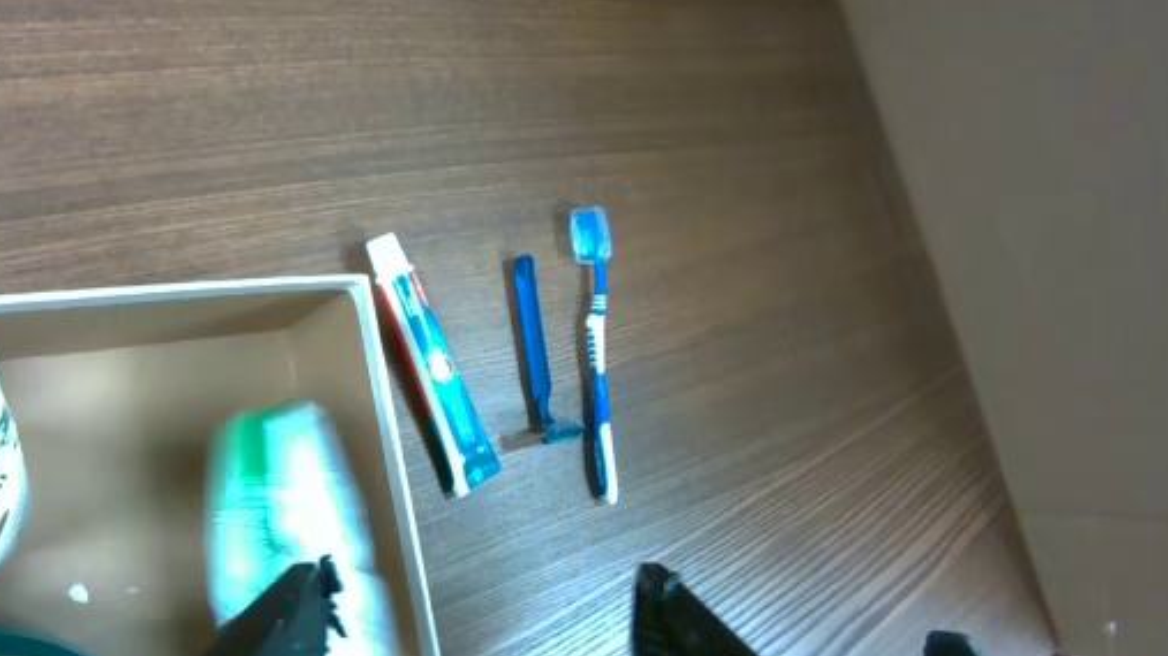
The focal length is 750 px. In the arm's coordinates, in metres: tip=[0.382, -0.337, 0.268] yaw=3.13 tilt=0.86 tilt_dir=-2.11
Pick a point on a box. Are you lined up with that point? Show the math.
Box: at (132, 364)
Where the gripper would land if lowered vertically: (159, 547)
Offset right in the picture ≈ -0.021 m
Offset up in the picture ≈ 0.080 m
Picture right, in the arm's axes = (cos(yaw), sin(yaw)) = (cos(3.13), sin(3.13)) = (-1.000, 0.012)
Picture up, in the arm's axes = (-sin(yaw), cos(yaw)) = (-0.012, -1.000)
Move = offset right * picture right + offset up * picture up = -0.021 * (-1.000, 0.012) + 0.080 * (-0.012, -1.000) = (0.020, -0.080) m
Target = tip + move = (0.382, -0.337) + (0.020, -0.080) = (0.402, -0.417) m
Distance to move = sqrt(0.020^2 + (-0.080)^2) = 0.082 m
Lined up (within 0.02 m)? 0.082 >= 0.02, so no
